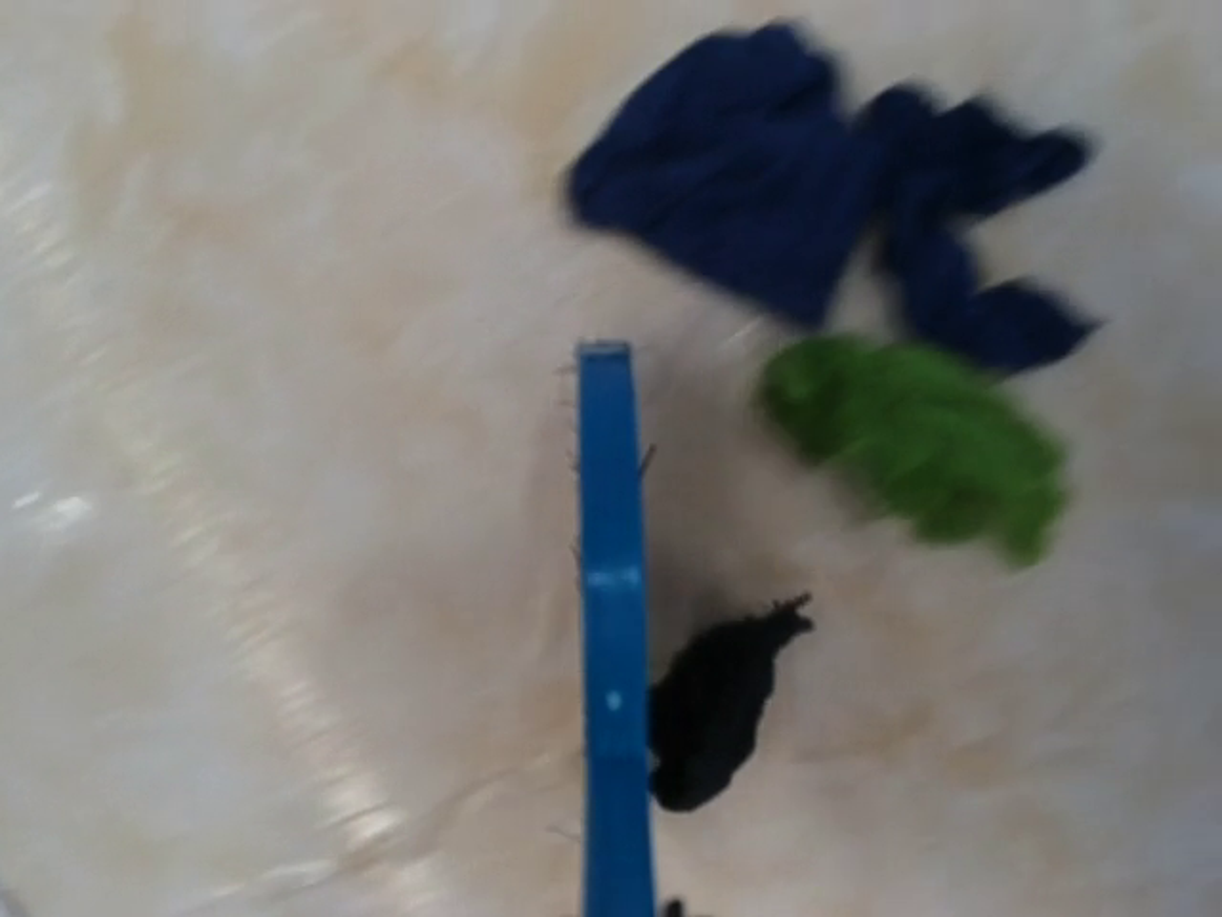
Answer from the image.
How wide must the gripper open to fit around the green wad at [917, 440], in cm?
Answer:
I'd estimate 3.6 cm.
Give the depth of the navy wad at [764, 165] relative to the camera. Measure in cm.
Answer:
It's roughly 19.3 cm from the lens.
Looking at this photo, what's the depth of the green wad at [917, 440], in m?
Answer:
I'd estimate 0.197 m.
